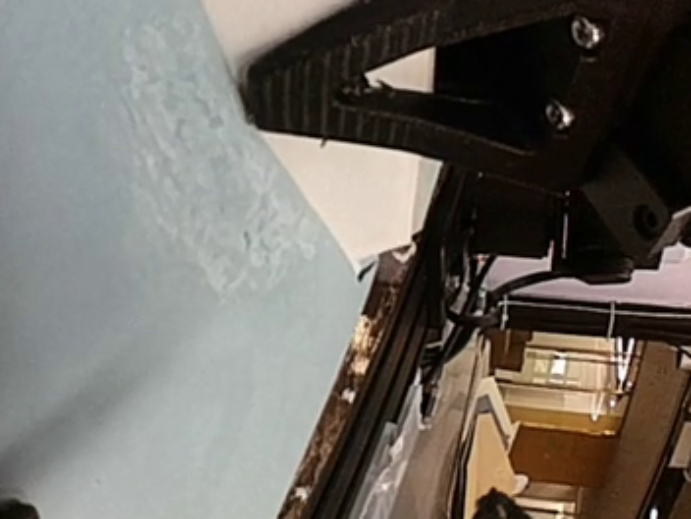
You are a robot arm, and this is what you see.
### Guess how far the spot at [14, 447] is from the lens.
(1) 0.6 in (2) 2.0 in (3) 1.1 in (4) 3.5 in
4

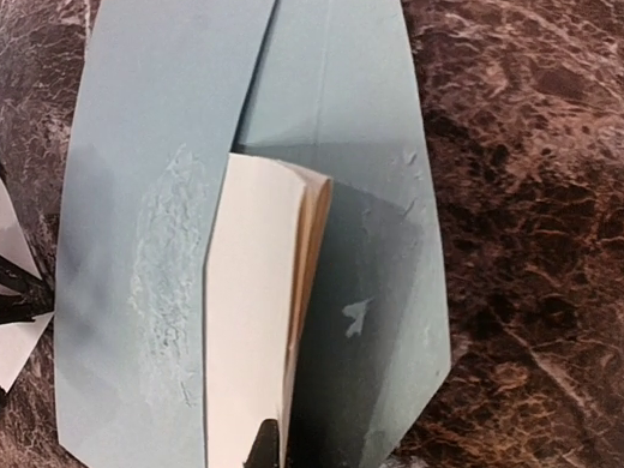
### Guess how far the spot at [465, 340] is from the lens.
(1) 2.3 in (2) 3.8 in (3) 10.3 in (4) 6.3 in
2

